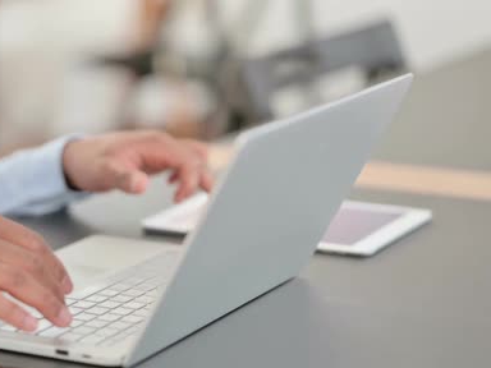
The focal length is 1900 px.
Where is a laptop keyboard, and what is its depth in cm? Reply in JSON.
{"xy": [110, 306], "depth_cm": 133.5}
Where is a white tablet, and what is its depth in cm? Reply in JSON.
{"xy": [336, 239], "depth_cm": 154.7}
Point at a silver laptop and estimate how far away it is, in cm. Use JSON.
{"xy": [215, 252], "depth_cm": 122.9}
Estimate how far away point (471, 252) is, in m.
1.522
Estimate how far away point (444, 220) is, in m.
1.640
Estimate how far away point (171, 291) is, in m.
1.207
